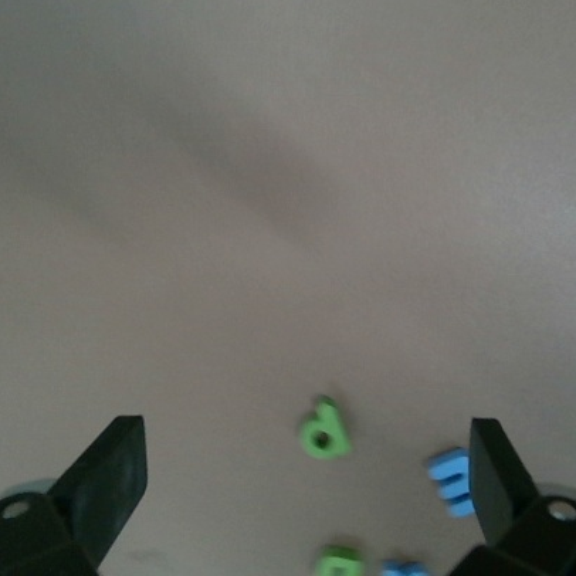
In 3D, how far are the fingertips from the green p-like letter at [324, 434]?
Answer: Close to 16 centimetres.
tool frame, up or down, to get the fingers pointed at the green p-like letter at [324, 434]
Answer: It's down.
